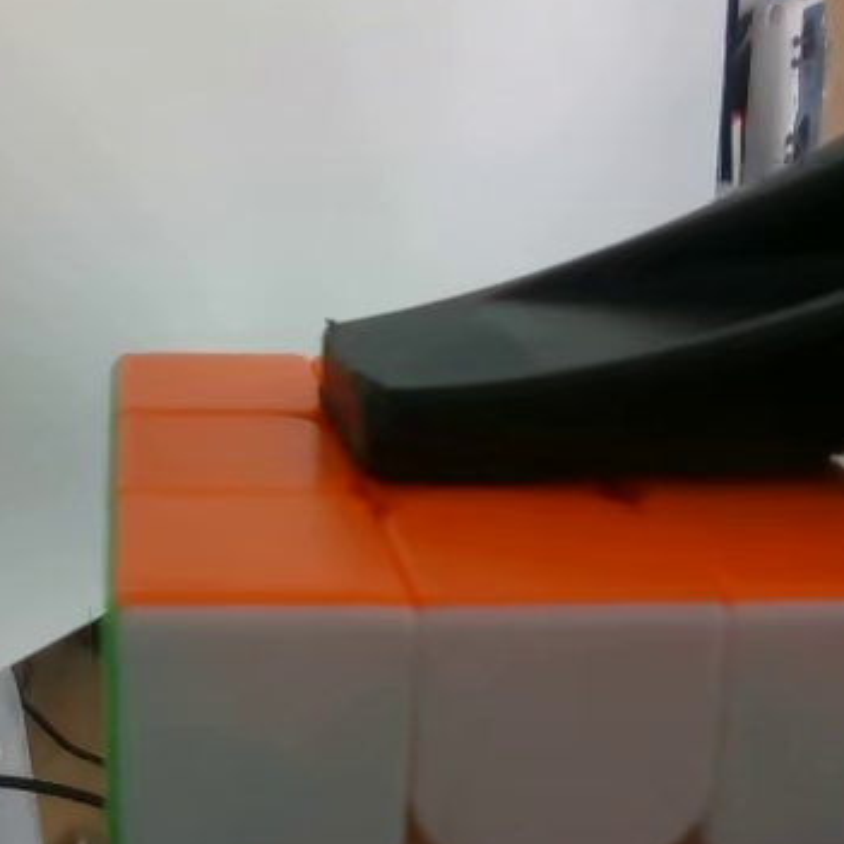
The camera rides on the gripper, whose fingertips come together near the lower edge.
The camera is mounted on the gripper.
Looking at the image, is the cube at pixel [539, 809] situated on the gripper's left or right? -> Right.
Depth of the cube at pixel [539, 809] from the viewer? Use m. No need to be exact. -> Approximately 0.09 metres.
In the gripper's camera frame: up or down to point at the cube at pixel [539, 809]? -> Up.
